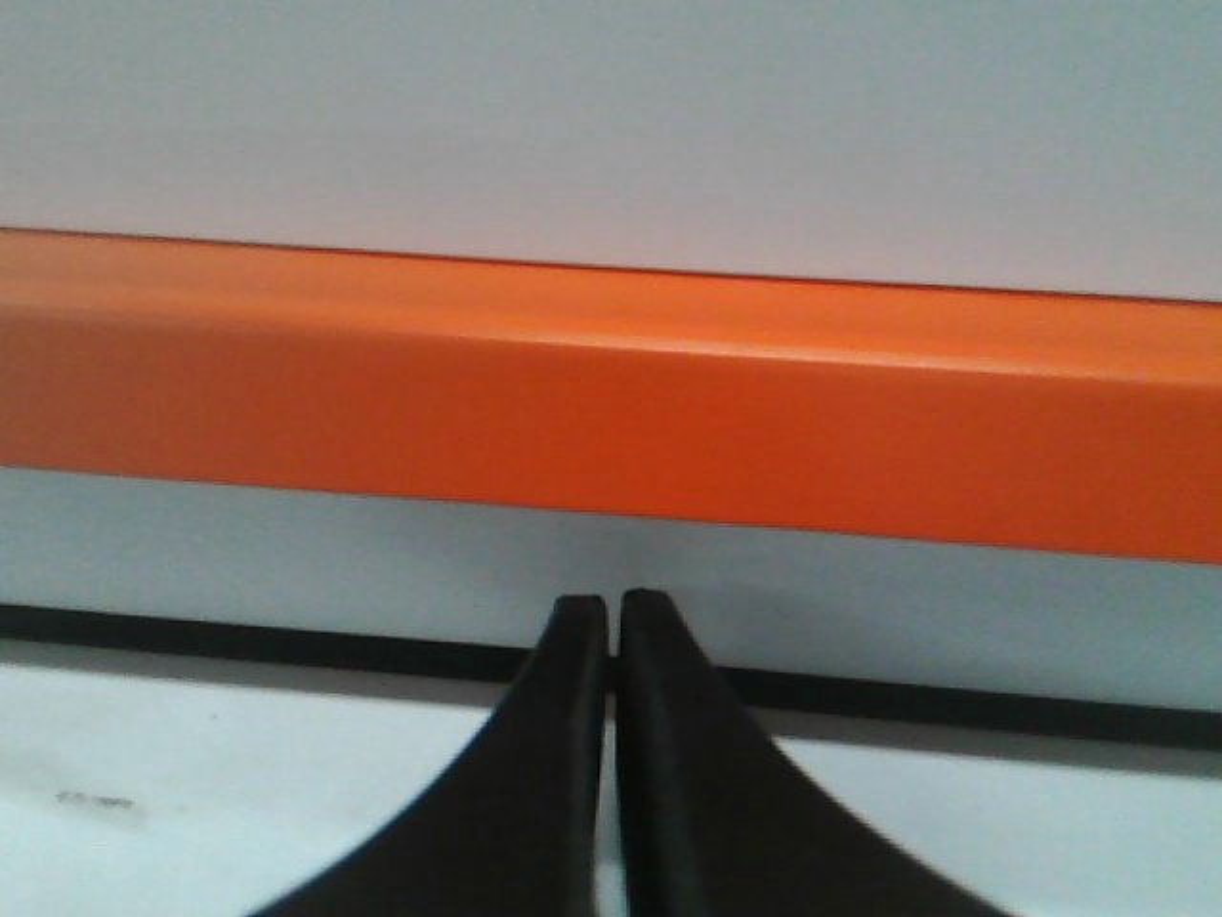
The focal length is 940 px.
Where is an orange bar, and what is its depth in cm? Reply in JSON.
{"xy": [919, 411], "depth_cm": 10.7}
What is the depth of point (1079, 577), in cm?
13.0
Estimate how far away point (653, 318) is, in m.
0.112
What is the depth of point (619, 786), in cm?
10.7
